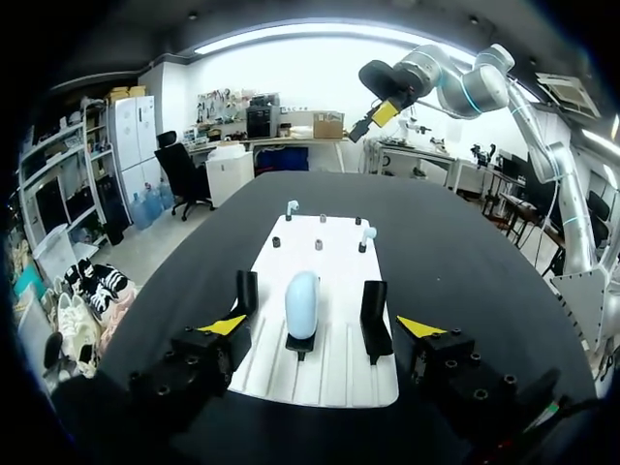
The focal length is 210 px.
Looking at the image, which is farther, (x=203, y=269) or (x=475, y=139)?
(x=475, y=139)

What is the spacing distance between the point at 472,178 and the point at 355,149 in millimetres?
2132

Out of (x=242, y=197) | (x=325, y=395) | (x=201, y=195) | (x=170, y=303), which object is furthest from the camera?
(x=201, y=195)

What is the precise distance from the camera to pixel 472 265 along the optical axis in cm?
26.7

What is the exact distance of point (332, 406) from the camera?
0.12m

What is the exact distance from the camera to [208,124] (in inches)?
102.56

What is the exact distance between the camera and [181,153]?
5.254 feet

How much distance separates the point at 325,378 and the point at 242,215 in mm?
342

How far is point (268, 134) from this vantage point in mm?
2313

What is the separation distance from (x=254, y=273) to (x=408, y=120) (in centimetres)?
283.7

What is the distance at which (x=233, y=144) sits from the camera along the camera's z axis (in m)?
1.95

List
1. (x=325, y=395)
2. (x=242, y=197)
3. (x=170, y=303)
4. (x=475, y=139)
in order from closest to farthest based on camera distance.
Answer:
1. (x=325, y=395)
2. (x=170, y=303)
3. (x=242, y=197)
4. (x=475, y=139)

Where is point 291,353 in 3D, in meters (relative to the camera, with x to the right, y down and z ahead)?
(-0.028, 0.093, 0.155)

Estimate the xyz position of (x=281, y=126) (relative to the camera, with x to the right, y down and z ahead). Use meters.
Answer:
(-0.587, -1.614, 2.432)

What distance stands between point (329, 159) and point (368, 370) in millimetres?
3087

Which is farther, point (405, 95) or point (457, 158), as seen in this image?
point (457, 158)

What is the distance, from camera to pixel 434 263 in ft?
0.90

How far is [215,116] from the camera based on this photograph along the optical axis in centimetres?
255.6

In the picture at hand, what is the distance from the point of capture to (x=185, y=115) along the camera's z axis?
2.49 meters

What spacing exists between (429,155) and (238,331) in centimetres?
250.6

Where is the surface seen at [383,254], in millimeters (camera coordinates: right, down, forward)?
(86, 15, 289)

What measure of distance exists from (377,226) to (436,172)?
278.2cm

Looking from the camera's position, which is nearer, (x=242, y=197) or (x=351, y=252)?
(x=351, y=252)
